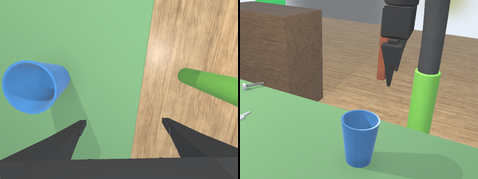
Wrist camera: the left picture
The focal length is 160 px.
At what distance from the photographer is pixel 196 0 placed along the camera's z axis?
2.793ft

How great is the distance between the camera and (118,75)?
0.948ft

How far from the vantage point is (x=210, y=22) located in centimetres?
87.6

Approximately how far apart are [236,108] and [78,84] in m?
1.07

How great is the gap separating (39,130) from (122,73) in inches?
7.87

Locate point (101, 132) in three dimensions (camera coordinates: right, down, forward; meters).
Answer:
(-0.035, 0.087, 0.314)

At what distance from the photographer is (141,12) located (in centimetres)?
26.6

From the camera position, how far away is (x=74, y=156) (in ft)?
1.07

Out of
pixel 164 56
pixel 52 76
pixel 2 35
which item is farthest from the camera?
pixel 164 56

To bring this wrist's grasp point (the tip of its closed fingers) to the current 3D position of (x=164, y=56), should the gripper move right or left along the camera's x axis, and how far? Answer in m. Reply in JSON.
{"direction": "right", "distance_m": 0.263}

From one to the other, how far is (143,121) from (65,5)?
855 millimetres

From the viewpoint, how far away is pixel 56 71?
0.746 feet

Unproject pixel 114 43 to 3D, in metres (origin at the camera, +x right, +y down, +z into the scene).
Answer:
(-0.008, -0.080, 0.277)

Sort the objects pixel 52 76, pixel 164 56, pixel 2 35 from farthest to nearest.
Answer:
pixel 164 56 > pixel 2 35 > pixel 52 76

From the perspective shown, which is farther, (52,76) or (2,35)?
(2,35)

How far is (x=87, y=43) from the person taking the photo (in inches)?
10.91

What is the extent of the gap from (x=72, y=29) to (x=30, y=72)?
0.10 metres

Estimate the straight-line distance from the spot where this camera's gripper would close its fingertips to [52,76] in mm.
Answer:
107

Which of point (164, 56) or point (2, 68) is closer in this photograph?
point (2, 68)

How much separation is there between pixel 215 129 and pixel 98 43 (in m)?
1.05

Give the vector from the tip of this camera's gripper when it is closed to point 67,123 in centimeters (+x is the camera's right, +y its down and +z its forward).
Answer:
(-10.6, 3.3, 14.1)

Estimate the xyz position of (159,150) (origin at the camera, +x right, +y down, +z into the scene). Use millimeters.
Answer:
(270, 407, 1048)

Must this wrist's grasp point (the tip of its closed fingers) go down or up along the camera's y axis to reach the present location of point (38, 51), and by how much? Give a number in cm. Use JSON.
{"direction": "up", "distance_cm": 10.2}

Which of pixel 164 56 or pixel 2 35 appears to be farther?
pixel 164 56

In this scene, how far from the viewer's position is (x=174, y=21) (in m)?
0.87

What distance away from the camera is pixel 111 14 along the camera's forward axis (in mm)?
267

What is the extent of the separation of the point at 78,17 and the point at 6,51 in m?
0.14
